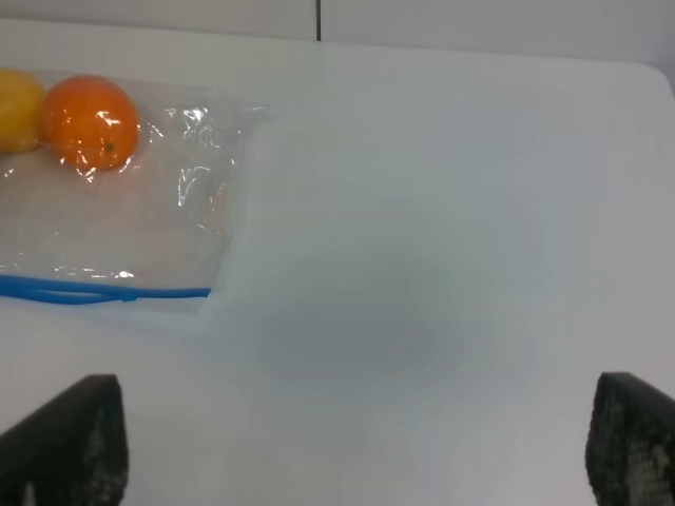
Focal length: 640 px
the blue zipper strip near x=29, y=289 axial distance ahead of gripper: 33 cm.
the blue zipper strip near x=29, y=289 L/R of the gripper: Left.
